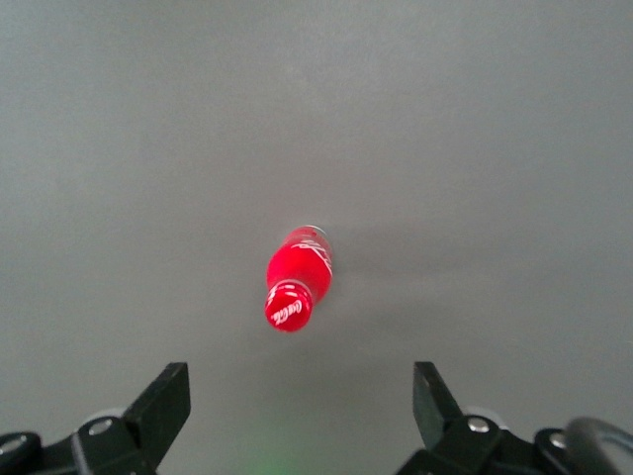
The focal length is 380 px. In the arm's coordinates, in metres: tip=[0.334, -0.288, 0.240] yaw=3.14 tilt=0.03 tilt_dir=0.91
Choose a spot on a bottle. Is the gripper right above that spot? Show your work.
Bottle: pixel (300, 267)
Where the gripper would land: (307, 309)
Offset right in the picture ≈ -0.008 m
Offset up in the picture ≈ 0.015 m
Picture right, in the arm's axes = (cos(yaw), sin(yaw)) = (cos(3.14), sin(3.14)) = (-1.000, 0.002)
Picture up, in the arm's axes = (-sin(yaw), cos(yaw)) = (-0.002, -1.000)
Move = offset right × picture right + offset up × picture up = -0.008 × (-1.000, 0.002) + 0.015 × (-0.002, -1.000) = (0.008, -0.015) m
Target = tip + move = (0.334, -0.288) + (0.008, -0.015) = (0.342, -0.303) m
Distance to move = √(0.008² + (-0.015)²) = 0.017 m
Lined up (within 0.02 m)? 0.017 < 0.02, so yes
